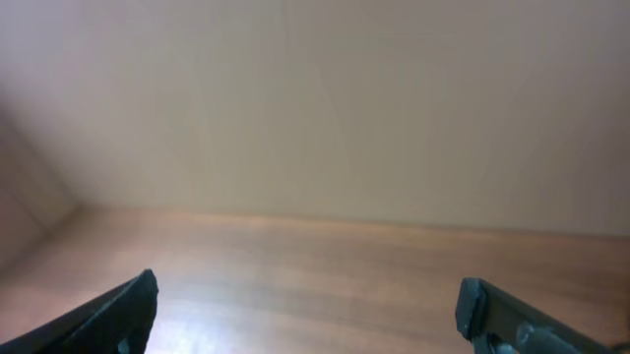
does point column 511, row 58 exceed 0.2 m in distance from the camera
yes

